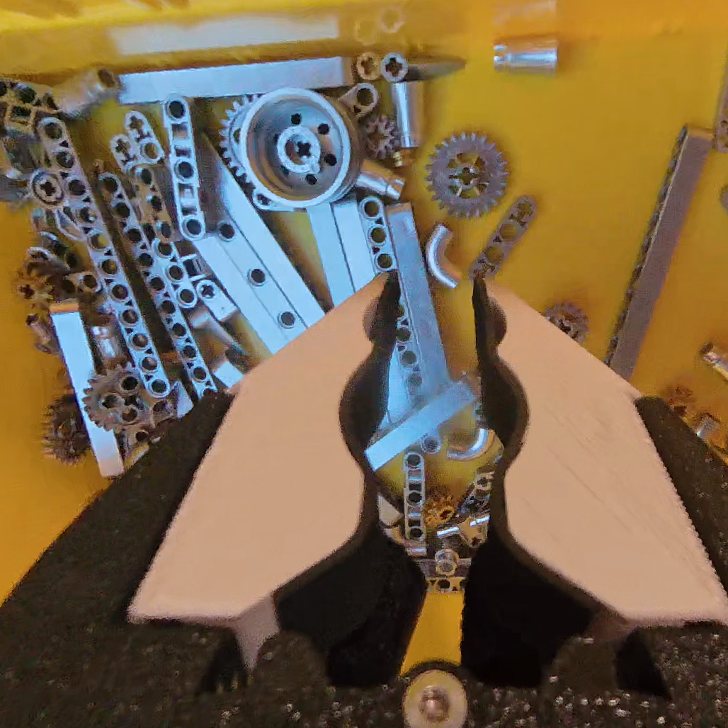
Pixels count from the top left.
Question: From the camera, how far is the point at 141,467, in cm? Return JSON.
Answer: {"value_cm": 8.8}

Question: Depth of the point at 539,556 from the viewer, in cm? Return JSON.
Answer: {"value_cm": 6.8}

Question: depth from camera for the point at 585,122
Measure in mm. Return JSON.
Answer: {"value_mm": 155}

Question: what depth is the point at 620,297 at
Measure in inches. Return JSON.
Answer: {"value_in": 6.8}

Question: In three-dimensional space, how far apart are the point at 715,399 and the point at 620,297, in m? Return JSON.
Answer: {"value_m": 0.050}

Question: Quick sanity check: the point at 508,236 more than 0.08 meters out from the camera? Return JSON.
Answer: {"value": true}

